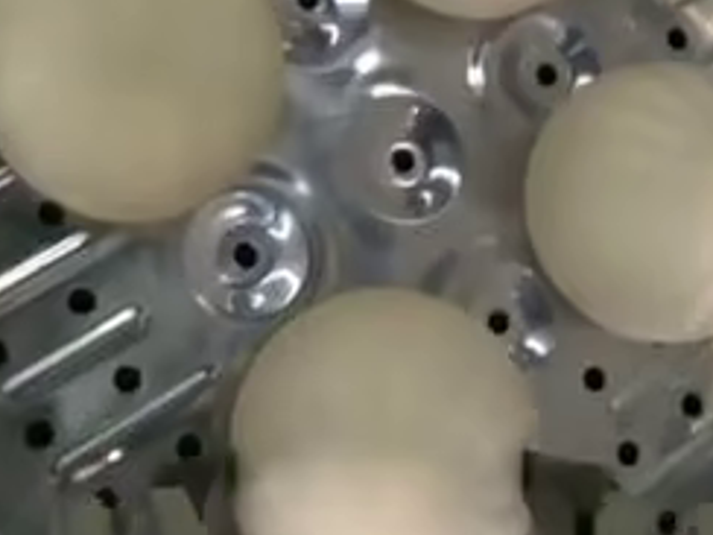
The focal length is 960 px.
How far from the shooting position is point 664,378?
0.273 m

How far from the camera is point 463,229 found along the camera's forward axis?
26.5 centimetres

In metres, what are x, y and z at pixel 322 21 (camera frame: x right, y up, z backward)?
(-0.009, 0.067, -0.259)

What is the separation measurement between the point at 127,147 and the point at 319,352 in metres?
0.067

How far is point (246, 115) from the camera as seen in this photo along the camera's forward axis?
21.9cm

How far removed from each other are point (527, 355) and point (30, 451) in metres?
0.132

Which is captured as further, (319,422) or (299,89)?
(299,89)

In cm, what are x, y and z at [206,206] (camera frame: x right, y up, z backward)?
(-3.9, 1.6, -24.7)

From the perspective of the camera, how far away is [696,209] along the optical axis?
0.762 ft

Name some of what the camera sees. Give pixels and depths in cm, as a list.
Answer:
- basket floor [384,162]: 26.2 cm

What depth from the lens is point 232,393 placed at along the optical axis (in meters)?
0.246

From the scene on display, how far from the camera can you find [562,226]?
25.0cm

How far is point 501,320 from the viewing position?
0.269m

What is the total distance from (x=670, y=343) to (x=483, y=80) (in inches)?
3.47

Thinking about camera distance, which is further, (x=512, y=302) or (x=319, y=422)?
(x=512, y=302)

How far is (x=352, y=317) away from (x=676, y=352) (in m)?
0.100

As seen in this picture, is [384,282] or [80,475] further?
[384,282]

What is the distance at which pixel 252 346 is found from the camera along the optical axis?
24.7 centimetres
